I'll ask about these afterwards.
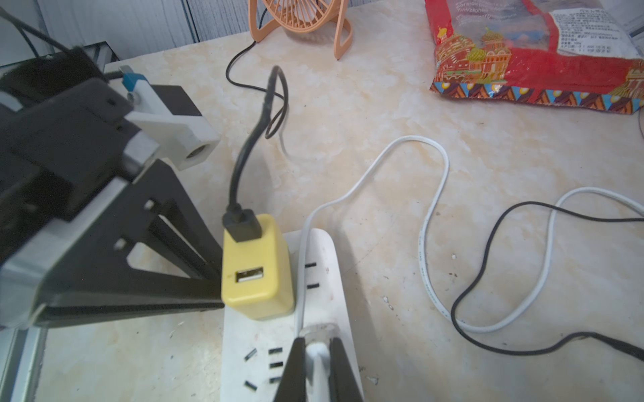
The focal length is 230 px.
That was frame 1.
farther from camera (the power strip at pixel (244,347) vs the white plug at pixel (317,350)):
The power strip
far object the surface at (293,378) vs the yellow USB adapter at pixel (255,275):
The yellow USB adapter at pixel (255,275)
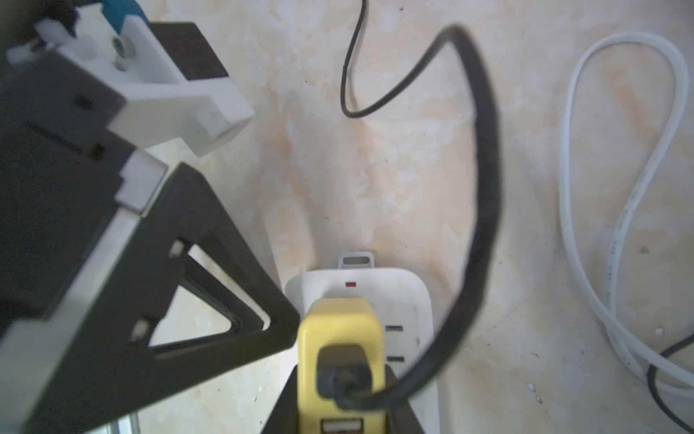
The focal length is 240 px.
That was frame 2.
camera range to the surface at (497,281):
5.2 inches
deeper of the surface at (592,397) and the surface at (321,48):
The surface at (321,48)
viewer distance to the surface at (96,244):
2.4 inches
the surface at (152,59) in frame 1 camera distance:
13.1 inches
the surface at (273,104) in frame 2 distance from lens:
6.6 inches
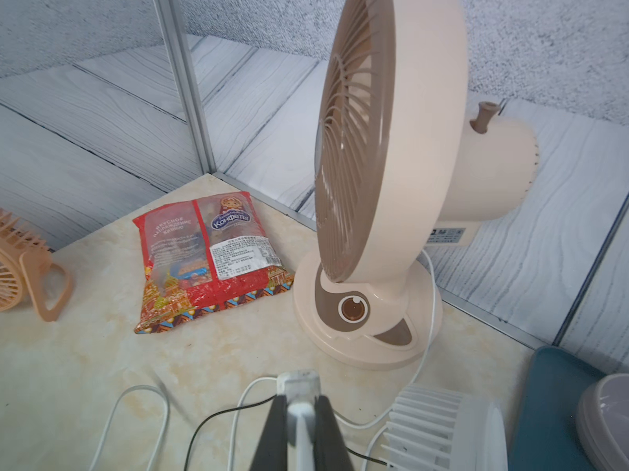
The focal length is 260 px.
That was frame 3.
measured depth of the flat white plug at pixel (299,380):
4.0 inches
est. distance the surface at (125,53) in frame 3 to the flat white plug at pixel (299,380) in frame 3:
23.3 inches
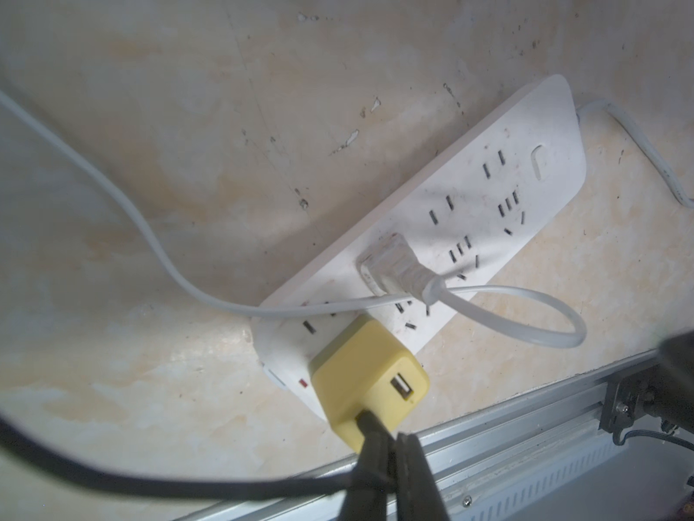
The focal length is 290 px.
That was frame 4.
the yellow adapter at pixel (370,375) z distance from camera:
4.6 inches
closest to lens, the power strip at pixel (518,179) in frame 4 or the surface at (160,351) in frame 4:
The surface at (160,351) in frame 4
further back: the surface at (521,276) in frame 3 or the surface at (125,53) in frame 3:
The surface at (125,53) in frame 3
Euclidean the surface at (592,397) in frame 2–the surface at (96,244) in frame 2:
8.1 inches
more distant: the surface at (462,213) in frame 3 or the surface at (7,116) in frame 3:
The surface at (7,116) in frame 3
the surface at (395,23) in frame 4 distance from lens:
5.7 inches
